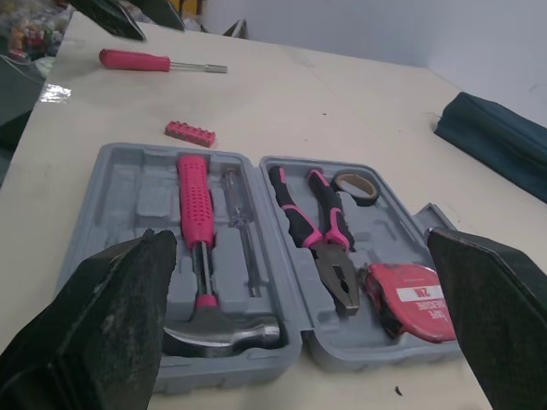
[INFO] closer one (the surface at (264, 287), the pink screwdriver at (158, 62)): The surface at (264, 287).
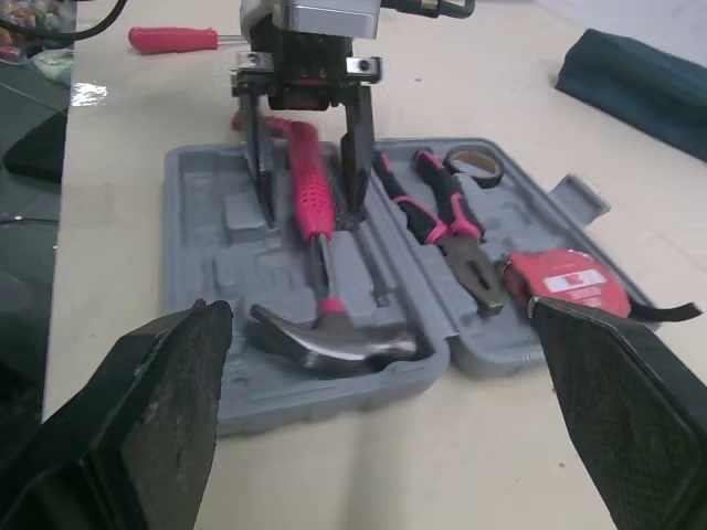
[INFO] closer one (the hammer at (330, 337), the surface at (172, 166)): The hammer at (330, 337).
